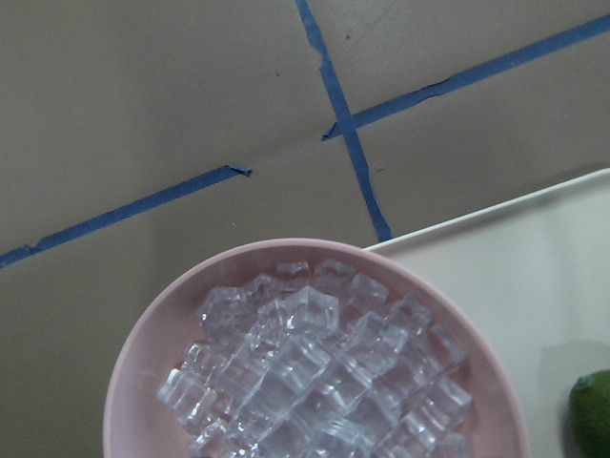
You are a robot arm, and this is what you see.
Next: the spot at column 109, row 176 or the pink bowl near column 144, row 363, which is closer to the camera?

Closer: the pink bowl near column 144, row 363

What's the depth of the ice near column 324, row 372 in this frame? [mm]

Depth: 239 millimeters.

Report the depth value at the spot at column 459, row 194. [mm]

Depth: 291 millimeters.

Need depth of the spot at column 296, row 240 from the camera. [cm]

20.7 centimeters or so.

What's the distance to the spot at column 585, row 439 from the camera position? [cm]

About 23.4 centimeters from the camera.

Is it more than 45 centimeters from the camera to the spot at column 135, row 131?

No

